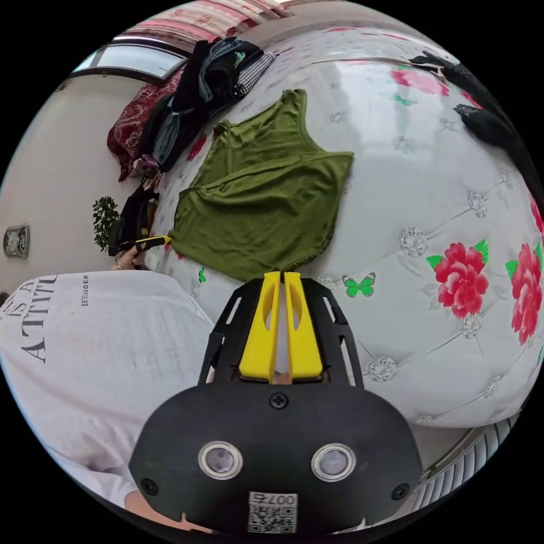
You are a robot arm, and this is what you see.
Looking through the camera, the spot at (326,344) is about 68 mm away.
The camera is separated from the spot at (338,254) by 202 mm.
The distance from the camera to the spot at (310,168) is 214 mm.
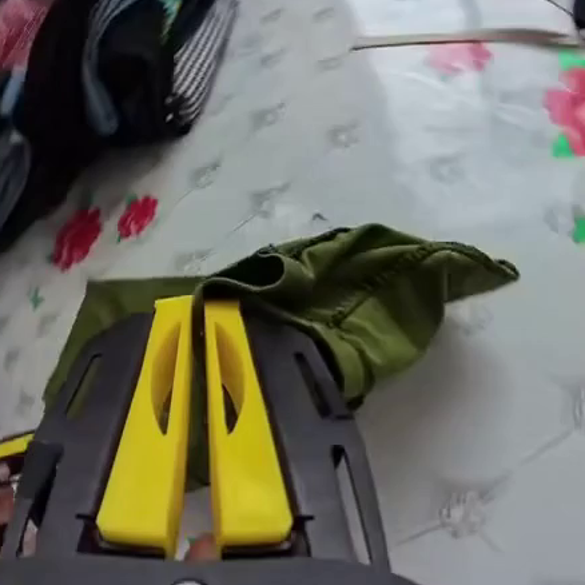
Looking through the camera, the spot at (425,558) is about 262 mm away.
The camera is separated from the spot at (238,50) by 658 mm.
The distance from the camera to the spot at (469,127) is 399 mm.
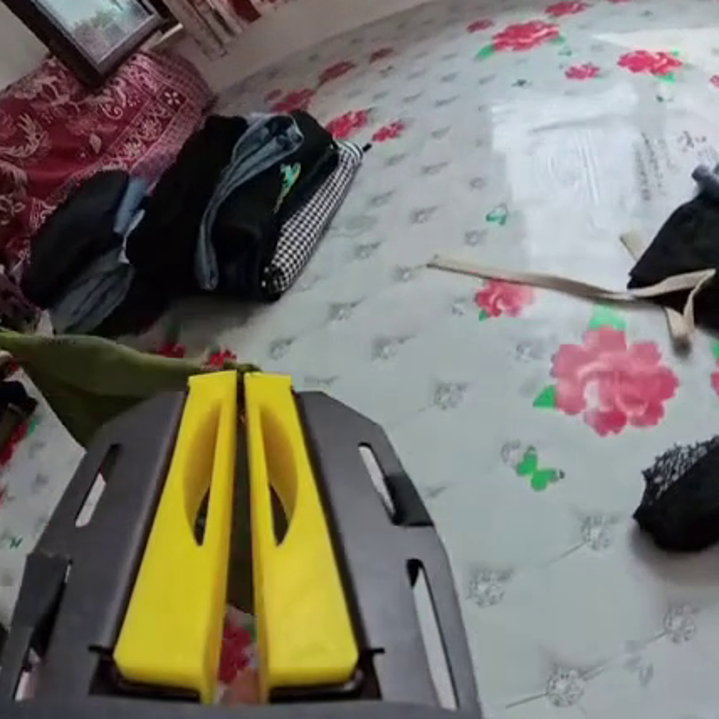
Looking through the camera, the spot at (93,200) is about 1012 mm away.
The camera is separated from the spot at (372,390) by 714 mm.
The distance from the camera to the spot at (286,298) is 933 mm.
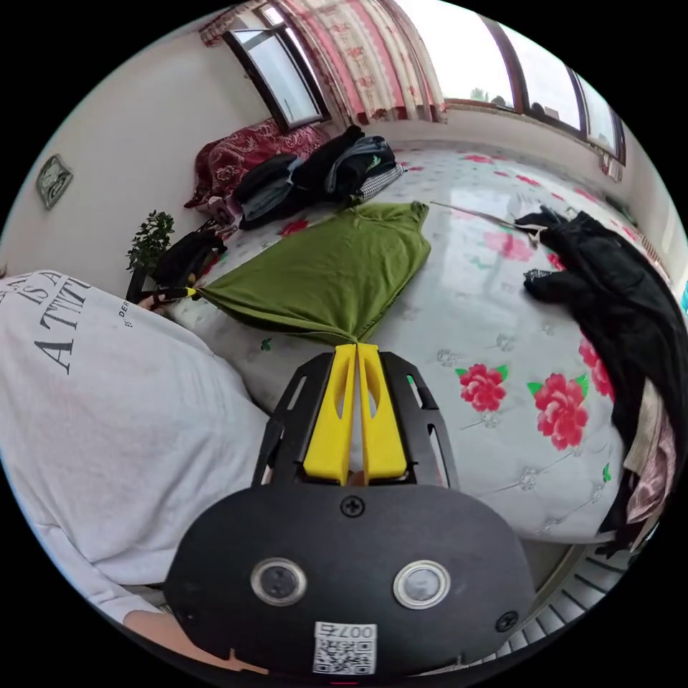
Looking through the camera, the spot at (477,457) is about 261 mm away.
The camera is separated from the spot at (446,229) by 524 mm.
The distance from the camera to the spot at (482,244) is 459 mm.
